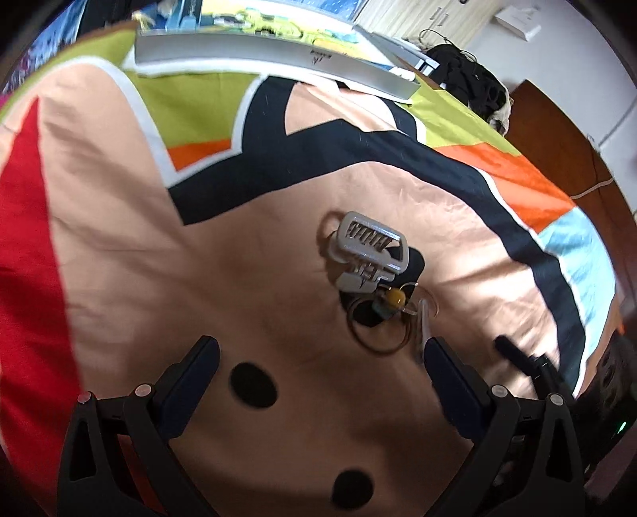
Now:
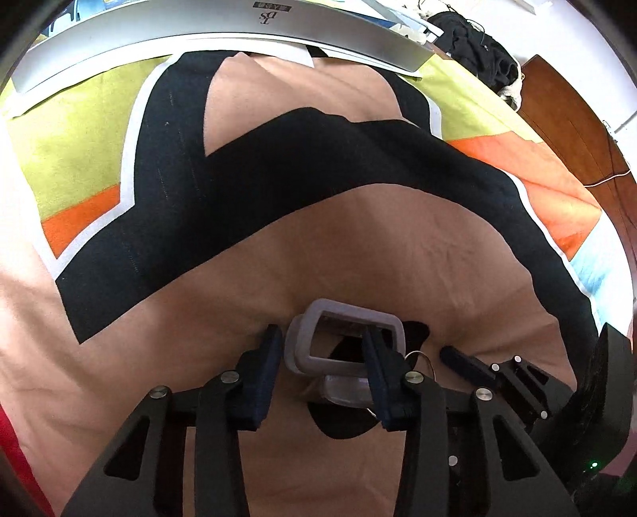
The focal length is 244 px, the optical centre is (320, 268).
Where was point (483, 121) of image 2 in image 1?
[459, 135]
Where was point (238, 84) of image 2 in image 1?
[303, 100]
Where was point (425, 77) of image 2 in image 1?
[414, 104]
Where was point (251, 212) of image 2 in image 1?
[311, 168]
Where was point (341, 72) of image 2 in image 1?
[358, 99]
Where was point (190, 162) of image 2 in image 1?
[277, 135]
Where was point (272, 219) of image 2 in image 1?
[322, 174]
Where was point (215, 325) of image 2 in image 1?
[285, 226]
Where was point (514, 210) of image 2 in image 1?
[484, 195]
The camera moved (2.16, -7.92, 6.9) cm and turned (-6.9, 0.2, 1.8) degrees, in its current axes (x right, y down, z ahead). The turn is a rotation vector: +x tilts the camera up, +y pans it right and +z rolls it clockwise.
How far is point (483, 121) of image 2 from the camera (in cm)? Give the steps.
Same point in image 1: (459, 135)
Lens distortion: too large to triangulate
Depth ≈ 20.4 cm
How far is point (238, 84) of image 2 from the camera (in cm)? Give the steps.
Same point in image 1: (303, 100)
Lens distortion: too large to triangulate
Depth ≈ 9.7 cm
